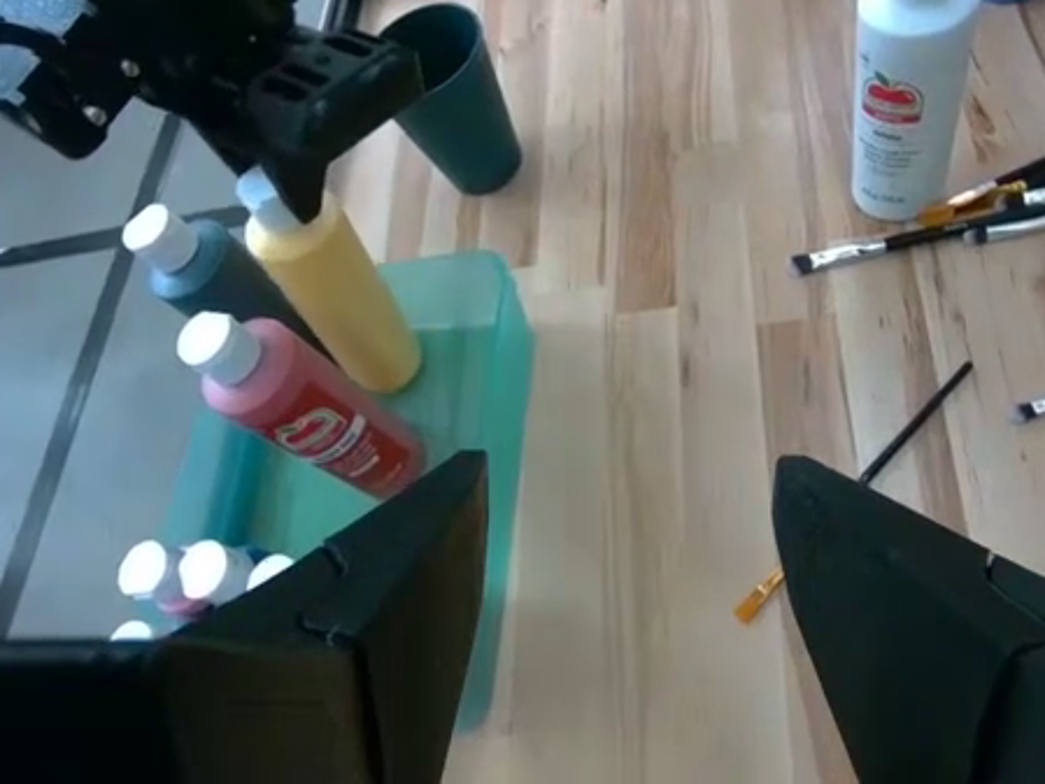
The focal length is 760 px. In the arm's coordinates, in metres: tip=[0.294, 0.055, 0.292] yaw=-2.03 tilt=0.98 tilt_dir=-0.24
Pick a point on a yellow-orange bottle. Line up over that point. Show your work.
Yellow-orange bottle: at (313, 257)
Where the gripper would land: (794, 752)
Error right in the image ≈ -0.179 m
Error up in the image ≈ 0.202 m
Image right, in the arm's axes = (cos(yaw), sin(yaw)) = (cos(-2.03), sin(-2.03)) = (-0.443, -0.896)
Image up, in the arm's axes = (-sin(yaw), cos(yaw)) = (0.896, -0.443)
Move = error right × image right + error up × image up = -0.179 × (-0.443, -0.896) + 0.202 × (0.896, -0.443) = (0.260, 0.071) m
Goal = tip + move = (0.294, 0.055) + (0.260, 0.071) = (0.554, 0.126) m
Length of the move = √(0.260² + 0.071²) = 0.270 m
Already lined up (within 0.02 m)? 0.270 ≥ 0.02, so no
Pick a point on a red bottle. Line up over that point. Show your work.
Red bottle: at (275, 387)
Where the gripper would land: (794, 752)
Error right in the image ≈ -0.189 m
Error up in the image ≈ 0.135 m
Image right, in the arm's axes = (cos(yaw), sin(yaw)) = (cos(-2.03), sin(-2.03)) = (-0.443, -0.896)
Image up, in the arm's axes = (-sin(yaw), cos(yaw)) = (0.896, -0.443)
Move = error right × image right + error up × image up = -0.189 × (-0.443, -0.896) + 0.135 × (0.896, -0.443) = (0.205, 0.110) m
Goal = tip + move = (0.294, 0.055) + (0.205, 0.110) = (0.499, 0.165) m
Length of the move = √(0.205² + 0.110²) = 0.233 m
Already lined up (within 0.02 m)? 0.233 ≥ 0.02, so no
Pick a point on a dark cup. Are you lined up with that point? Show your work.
Dark cup: at (457, 122)
Where the gripper would land: (794, 752)
Error right in the image ≈ -0.136 m
Error up in the image ≈ 0.340 m
Image right, in the arm's axes = (cos(yaw), sin(yaw)) = (cos(-2.03), sin(-2.03)) = (-0.443, -0.896)
Image up, in the arm's axes = (-sin(yaw), cos(yaw)) = (0.896, -0.443)
Move = error right × image right + error up × image up = -0.136 × (-0.443, -0.896) + 0.340 × (0.896, -0.443) = (0.365, -0.029) m
Goal = tip + move = (0.294, 0.055) + (0.365, -0.029) = (0.659, 0.026) m
Length of the move = √(0.365² + (-0.029)²) = 0.366 m
Lined up (within 0.02 m)? 0.366 ≥ 0.02, so no
